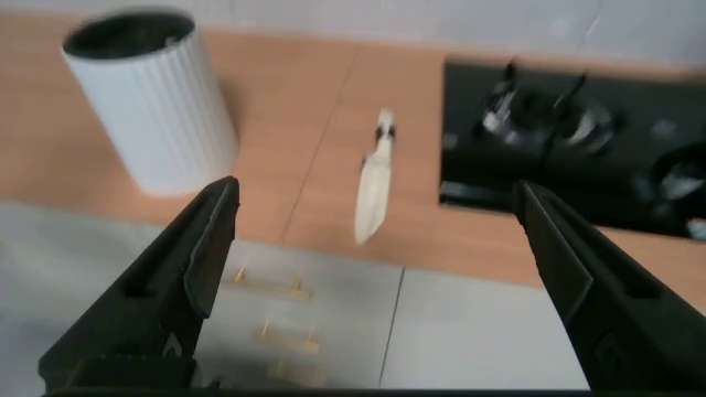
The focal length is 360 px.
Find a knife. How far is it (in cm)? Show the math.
Pixel: (373, 189)
Edge pixels: (361, 174), (390, 178)
Apparent size = √((390 - 361)² + (178 - 174)²) = 29 px
Physical size ≈ 4.1 cm
Depth = focal length · physical size / apparent size = 360 · 4.1 / 29 = 50.9 cm
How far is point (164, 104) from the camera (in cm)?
39.5
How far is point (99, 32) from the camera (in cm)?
41.4
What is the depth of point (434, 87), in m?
0.694
